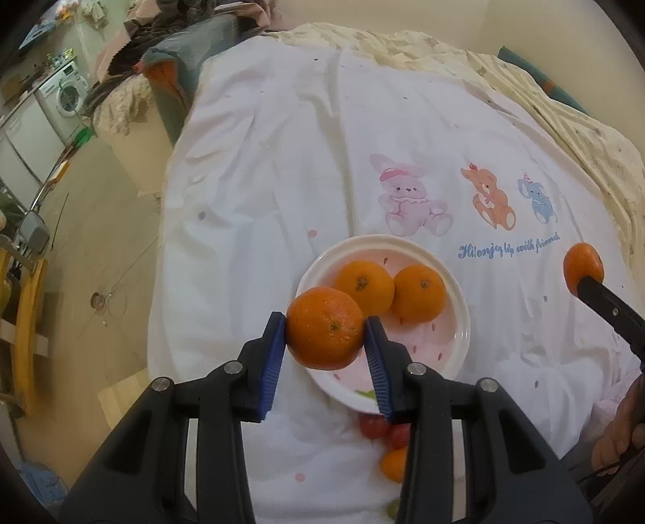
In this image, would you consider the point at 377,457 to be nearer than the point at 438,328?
Yes

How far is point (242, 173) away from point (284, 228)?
10.6 centimetres

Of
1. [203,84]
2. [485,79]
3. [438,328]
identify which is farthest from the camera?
[485,79]

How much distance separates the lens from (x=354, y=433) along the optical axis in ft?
0.665

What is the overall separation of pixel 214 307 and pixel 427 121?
0.514 m

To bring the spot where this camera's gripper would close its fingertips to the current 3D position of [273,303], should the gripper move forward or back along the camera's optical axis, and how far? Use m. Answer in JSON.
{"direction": "forward", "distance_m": 0.120}

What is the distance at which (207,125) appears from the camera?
0.324 metres

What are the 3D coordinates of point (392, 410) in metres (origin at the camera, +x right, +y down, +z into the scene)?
(0.021, 0.046, 0.063)

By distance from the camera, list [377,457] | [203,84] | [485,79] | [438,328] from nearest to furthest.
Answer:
[377,457] → [438,328] → [203,84] → [485,79]

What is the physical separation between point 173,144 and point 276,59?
13.16 inches

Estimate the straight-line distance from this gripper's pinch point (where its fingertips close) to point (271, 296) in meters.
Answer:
0.135

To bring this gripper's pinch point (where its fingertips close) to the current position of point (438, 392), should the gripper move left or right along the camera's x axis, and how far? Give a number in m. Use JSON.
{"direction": "right", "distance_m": 0.036}

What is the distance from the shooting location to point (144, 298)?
721 millimetres

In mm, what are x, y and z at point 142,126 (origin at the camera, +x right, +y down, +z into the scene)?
(-527, -386, 502)

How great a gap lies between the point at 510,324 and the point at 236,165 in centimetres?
44.3

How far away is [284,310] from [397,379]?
0.615ft

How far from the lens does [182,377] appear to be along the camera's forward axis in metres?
0.196

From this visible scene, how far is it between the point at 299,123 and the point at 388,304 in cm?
33.6

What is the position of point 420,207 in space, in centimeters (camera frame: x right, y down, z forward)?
(13.9, -7.4, 33.6)

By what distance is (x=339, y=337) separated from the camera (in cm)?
10.4

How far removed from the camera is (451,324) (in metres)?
0.258

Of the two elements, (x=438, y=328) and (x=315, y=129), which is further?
(x=315, y=129)

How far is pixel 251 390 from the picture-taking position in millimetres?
70

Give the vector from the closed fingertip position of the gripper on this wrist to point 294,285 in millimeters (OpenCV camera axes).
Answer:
(-32, -7, 133)

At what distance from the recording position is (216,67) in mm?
334

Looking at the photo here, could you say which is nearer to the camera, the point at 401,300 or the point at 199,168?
the point at 401,300

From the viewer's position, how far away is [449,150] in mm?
399
